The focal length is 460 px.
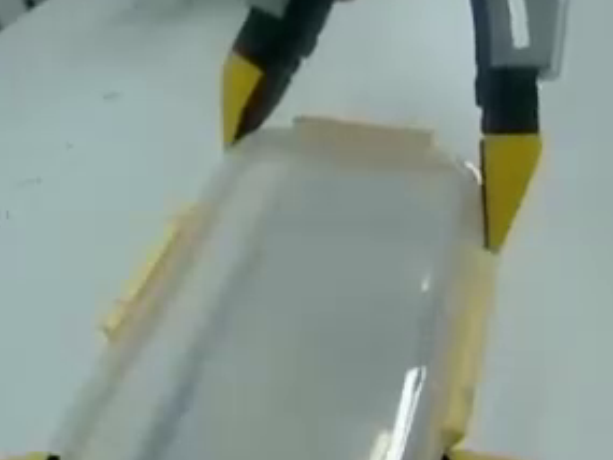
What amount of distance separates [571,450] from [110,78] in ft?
1.613

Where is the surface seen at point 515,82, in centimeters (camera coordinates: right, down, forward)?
(7.0, -4.8, 13.5)

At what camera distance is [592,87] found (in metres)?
0.331

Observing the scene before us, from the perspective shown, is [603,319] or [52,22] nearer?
[603,319]

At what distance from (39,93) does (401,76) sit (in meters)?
0.395

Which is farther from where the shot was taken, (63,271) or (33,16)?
(33,16)

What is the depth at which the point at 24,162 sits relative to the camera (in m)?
0.346

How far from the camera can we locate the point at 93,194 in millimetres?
299

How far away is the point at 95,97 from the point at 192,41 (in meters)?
0.126

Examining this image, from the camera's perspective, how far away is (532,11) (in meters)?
0.124

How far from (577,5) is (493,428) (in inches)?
21.63

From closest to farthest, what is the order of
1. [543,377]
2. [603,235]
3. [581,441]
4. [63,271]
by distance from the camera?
[581,441]
[543,377]
[603,235]
[63,271]

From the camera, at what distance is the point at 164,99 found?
1.233 feet

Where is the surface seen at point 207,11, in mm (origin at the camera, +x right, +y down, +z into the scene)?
(-119, -282, 530)

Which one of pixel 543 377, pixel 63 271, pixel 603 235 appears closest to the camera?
pixel 543 377

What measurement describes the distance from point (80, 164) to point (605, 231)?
1.221ft

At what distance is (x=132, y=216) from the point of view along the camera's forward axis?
0.278 metres

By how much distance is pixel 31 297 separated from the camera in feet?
0.785

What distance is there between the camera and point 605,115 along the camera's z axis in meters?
0.303

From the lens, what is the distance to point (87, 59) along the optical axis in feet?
1.615

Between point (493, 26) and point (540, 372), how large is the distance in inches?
5.71

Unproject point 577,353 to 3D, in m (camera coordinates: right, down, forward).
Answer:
(0.131, 0.056, 0.184)
